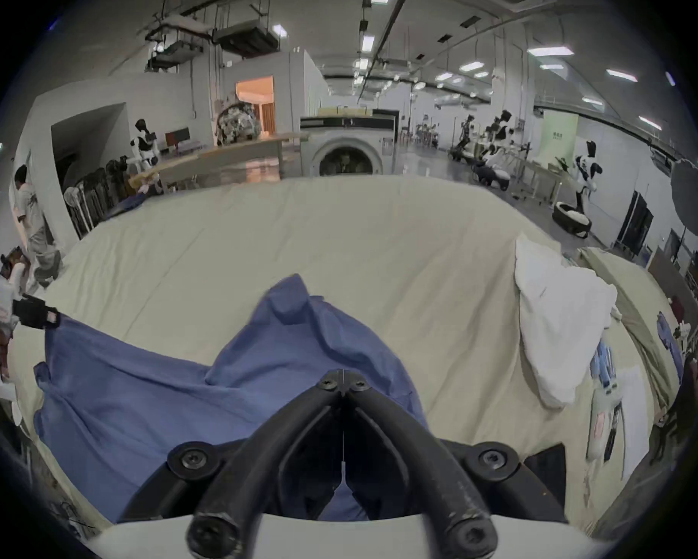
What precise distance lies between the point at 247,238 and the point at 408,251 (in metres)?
0.331

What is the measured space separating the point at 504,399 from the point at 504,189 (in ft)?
14.476

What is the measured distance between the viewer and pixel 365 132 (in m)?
1.104

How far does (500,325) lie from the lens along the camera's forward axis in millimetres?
260

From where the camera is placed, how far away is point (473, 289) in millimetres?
317

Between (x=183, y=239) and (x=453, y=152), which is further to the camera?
(x=453, y=152)

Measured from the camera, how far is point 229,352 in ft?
0.652

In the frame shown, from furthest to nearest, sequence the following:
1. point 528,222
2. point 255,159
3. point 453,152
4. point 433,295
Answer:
point 453,152
point 255,159
point 528,222
point 433,295

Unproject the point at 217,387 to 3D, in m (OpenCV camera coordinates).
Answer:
(-0.131, 0.109, 0.172)

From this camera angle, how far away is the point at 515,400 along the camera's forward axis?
0.584ft

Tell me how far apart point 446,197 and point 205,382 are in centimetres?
77.6

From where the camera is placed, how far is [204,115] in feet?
11.956

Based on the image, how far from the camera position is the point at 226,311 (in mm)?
280

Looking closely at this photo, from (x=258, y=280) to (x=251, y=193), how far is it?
1.566 feet

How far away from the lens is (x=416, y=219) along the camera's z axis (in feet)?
1.624

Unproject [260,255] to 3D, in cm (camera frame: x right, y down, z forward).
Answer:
(-16.5, -4.5, 37.8)

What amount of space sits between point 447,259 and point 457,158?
662.1 centimetres

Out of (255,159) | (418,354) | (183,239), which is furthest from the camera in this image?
(255,159)

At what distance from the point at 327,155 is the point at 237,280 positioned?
1.192 m

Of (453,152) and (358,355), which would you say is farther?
(453,152)

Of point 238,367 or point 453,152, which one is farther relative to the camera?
point 453,152

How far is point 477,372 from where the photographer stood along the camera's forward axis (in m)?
0.213

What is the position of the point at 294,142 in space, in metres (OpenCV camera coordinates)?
(-0.330, -0.847, 1.132)
